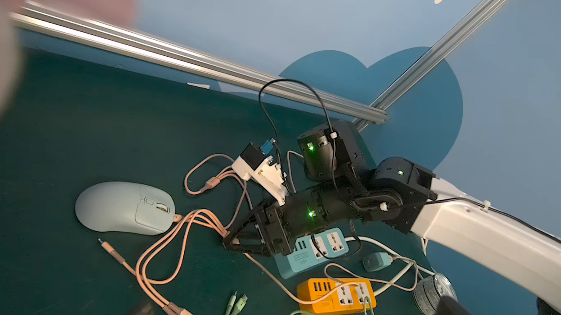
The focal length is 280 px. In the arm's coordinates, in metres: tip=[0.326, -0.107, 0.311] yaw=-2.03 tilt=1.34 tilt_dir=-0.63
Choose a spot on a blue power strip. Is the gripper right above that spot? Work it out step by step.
Blue power strip: at (306, 256)
Where the gripper would land: below the picture
Offset right in the picture ~ 0.221 m
Offset up in the picture ~ 0.182 m
Picture right, in the arm's axes = (cos(yaw), sin(yaw)) = (cos(-2.03), sin(-2.03)) = (-0.443, -0.896)
Picture up, in the arm's axes = (-sin(yaw), cos(yaw)) = (0.896, -0.443)
Move = offset right * picture right + offset up * picture up = 0.221 * (-0.443, -0.896) + 0.182 * (0.896, -0.443) = (0.065, -0.279) m
New position = tip + move = (0.326, -0.107) + (0.065, -0.279) = (0.391, -0.386) m
Distance to move = sqrt(0.065**2 + (-0.279)**2) = 0.286 m
Lined up (within 0.02 m)? 0.286 >= 0.02, so no
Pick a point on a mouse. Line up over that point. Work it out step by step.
Mouse: at (116, 206)
Where the gripper would land: below the picture
Offset right in the picture ~ -0.064 m
Offset up in the picture ~ 0.156 m
Picture right, in the arm's axes = (cos(yaw), sin(yaw)) = (cos(-2.03), sin(-2.03)) = (-0.443, -0.896)
Picture up, in the arm's axes = (-sin(yaw), cos(yaw)) = (0.896, -0.443)
Move = offset right * picture right + offset up * picture up = -0.064 * (-0.443, -0.896) + 0.156 * (0.896, -0.443) = (0.168, -0.012) m
New position = tip + move = (0.326, -0.107) + (0.168, -0.012) = (0.494, -0.119) m
Distance to move = sqrt(0.168**2 + (-0.012)**2) = 0.168 m
Lined up already (within 0.02 m)? 0.168 >= 0.02, so no
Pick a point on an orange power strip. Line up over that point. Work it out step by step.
Orange power strip: at (346, 302)
Where the gripper would land: below the picture
Offset right in the picture ~ 0.302 m
Offset up in the picture ~ 0.133 m
Picture right, in the arm's axes = (cos(yaw), sin(yaw)) = (cos(-2.03), sin(-2.03)) = (-0.443, -0.896)
Picture up, in the arm's axes = (-sin(yaw), cos(yaw)) = (0.896, -0.443)
Move = offset right * picture right + offset up * picture up = 0.302 * (-0.443, -0.896) + 0.133 * (0.896, -0.443) = (-0.015, -0.330) m
New position = tip + move = (0.326, -0.107) + (-0.015, -0.330) = (0.311, -0.437) m
Distance to move = sqrt((-0.015)**2 + (-0.330)**2) = 0.330 m
Lined up already (within 0.02 m)? 0.330 >= 0.02, so no
